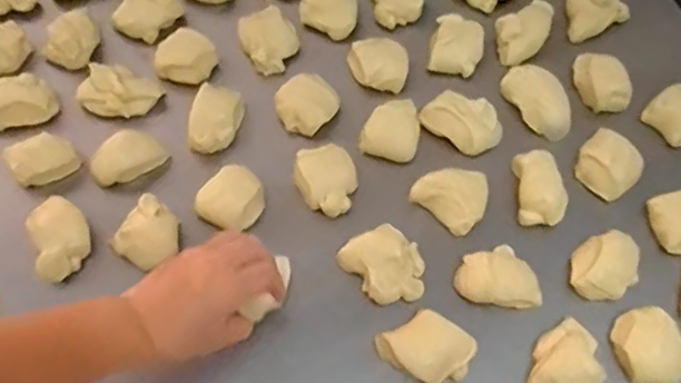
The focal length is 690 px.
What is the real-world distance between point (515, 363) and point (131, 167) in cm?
39.8

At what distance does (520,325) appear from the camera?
2.039 ft

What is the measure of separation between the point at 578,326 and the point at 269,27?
16.69 inches

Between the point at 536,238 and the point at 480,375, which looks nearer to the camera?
the point at 480,375

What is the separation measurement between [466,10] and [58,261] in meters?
0.512

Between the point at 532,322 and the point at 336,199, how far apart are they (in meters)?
0.211

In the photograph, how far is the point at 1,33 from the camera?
0.709 meters

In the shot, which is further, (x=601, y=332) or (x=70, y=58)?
(x=70, y=58)

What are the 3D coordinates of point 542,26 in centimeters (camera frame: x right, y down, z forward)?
(22.1, -18.0, 75.2)

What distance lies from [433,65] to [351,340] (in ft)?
1.019

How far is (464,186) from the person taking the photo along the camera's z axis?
0.657 metres

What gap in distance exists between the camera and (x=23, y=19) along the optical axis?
0.771m

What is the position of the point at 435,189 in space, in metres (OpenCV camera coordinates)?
(0.090, -0.002, 0.650)

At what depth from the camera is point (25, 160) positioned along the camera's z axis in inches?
25.40

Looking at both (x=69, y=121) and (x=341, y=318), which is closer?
(x=341, y=318)

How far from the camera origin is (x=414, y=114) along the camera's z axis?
0.699m

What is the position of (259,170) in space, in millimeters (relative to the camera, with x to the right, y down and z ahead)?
(-89, -23, 756)

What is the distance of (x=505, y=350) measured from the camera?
0.609 metres

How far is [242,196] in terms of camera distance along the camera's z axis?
0.631 meters

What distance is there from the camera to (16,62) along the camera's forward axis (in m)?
0.719

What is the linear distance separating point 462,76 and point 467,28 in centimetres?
5.0
